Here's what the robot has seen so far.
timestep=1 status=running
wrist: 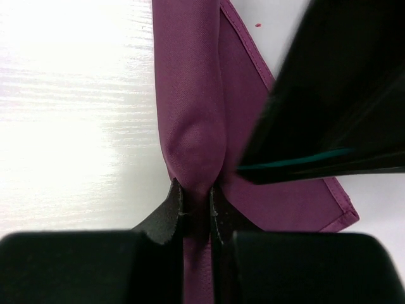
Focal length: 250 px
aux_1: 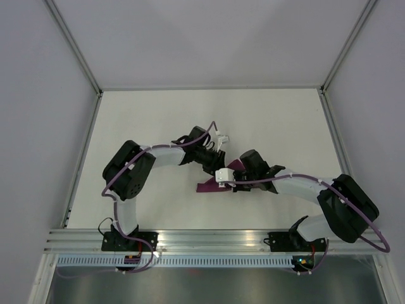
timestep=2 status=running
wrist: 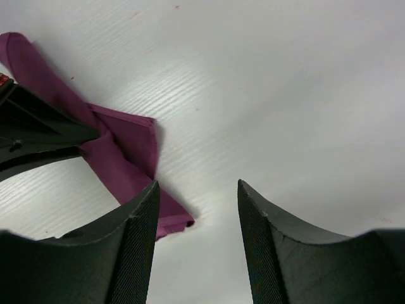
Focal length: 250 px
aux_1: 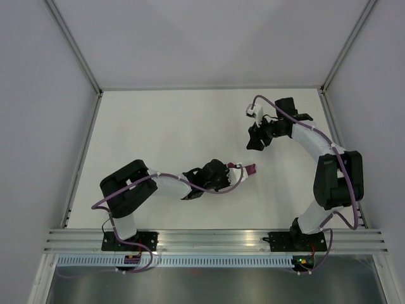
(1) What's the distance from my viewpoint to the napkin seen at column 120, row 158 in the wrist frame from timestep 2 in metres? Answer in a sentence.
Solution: The depth at the napkin seen at column 120, row 158 in the wrist frame from timestep 2 is 0.251 metres.
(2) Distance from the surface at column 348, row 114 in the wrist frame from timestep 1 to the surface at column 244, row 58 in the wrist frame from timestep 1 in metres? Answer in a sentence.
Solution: The straight-line distance between the surface at column 244, row 58 in the wrist frame from timestep 1 and the surface at column 348, row 114 in the wrist frame from timestep 1 is 0.096 metres.
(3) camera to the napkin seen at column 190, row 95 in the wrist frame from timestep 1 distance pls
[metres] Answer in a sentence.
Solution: The camera is separated from the napkin seen at column 190, row 95 in the wrist frame from timestep 1 by 0.124 metres.
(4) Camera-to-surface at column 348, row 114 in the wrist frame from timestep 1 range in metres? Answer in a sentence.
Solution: The surface at column 348, row 114 in the wrist frame from timestep 1 is at a depth of 0.069 metres.
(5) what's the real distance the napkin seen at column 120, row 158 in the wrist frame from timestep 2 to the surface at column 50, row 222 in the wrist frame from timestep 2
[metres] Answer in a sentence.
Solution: The direct distance between the napkin seen at column 120, row 158 in the wrist frame from timestep 2 and the surface at column 50, row 222 in the wrist frame from timestep 2 works out to 0.125 metres.
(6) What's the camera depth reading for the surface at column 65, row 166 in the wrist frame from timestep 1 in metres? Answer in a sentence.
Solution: In camera coordinates, the surface at column 65, row 166 in the wrist frame from timestep 1 has a depth of 0.140 metres.
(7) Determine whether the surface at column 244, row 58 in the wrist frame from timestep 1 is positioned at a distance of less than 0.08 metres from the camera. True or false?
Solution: false
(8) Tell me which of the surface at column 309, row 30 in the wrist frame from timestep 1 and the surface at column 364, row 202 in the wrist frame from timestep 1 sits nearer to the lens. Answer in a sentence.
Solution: For the surface at column 309, row 30 in the wrist frame from timestep 1 versus the surface at column 364, row 202 in the wrist frame from timestep 1, closer to the camera is the surface at column 309, row 30 in the wrist frame from timestep 1.
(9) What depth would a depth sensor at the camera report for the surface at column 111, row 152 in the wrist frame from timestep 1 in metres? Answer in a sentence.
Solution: Measured from the camera, the surface at column 111, row 152 in the wrist frame from timestep 1 is 0.145 metres away.
